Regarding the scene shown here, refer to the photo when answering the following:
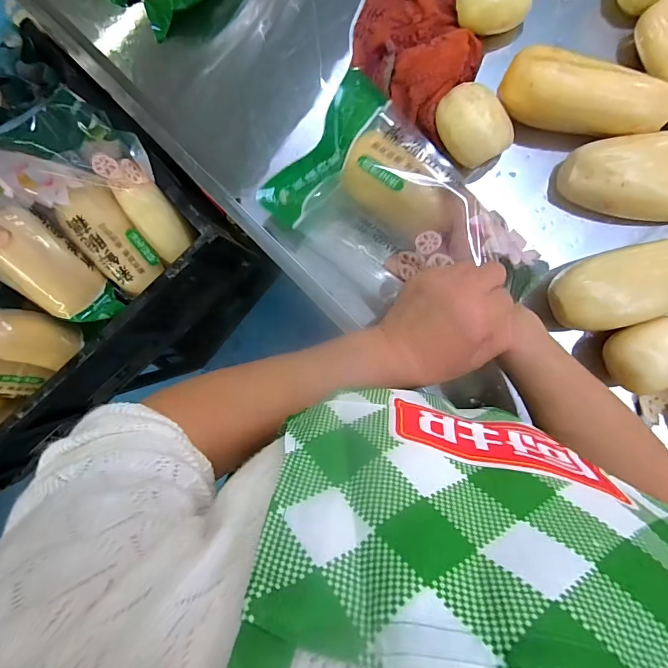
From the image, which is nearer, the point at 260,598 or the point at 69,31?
the point at 260,598

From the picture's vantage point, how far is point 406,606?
6.09 inches

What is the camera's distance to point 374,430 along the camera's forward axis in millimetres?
238

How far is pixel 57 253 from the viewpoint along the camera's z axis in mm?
458

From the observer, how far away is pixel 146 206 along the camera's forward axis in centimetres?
48.6

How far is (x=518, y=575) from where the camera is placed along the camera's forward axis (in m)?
0.170

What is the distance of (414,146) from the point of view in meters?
0.404

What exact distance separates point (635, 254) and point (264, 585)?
17.84 inches

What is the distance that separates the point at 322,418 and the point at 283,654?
0.119 meters

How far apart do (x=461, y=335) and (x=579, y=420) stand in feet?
0.410

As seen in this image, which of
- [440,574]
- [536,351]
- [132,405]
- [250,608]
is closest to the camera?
[250,608]

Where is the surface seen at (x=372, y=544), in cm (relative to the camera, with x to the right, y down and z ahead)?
(1.5, 8.4, 17.8)

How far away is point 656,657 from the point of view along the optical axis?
150mm

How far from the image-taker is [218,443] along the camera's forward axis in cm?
30.0

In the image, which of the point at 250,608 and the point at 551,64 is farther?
the point at 551,64

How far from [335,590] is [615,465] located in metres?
0.267

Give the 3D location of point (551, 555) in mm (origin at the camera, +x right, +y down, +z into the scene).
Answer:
(86, 87, 181)

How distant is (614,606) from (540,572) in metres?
0.023

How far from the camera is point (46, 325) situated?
1.705ft

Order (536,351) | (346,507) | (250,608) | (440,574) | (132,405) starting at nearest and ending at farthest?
(250,608), (440,574), (346,507), (132,405), (536,351)

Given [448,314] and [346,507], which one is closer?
[346,507]

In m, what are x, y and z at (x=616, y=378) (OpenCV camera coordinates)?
(0.289, 0.044, 0.458)

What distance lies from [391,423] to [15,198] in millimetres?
462
